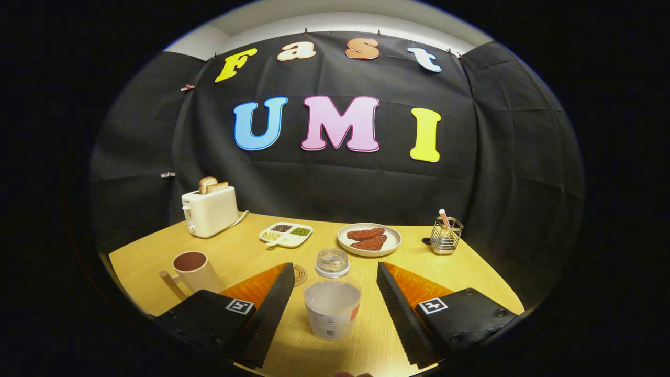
Check whether the distance from the camera to the wooden table near [470, 272] is below 7 inches. Yes or no?
=> no
What distance is there between the toaster near [210, 211] and the sectioned dish near [285, 234]? Measure in inches. Say it as you would aloud.
=> eleven inches
How far does the plate near [369, 240] sit from the coaster near [300, 274]? Measure in inches. Say it as you would aloud.
=> nine inches
Give me the range from the camera to the coaster near [300, 274]. Measure in inches. Say it as you would aloud.
=> thirteen inches
What's the camera's distance to the sectioned dish near [285, 234]? Measure in inches. Say it as you would aloud.
=> twenty inches
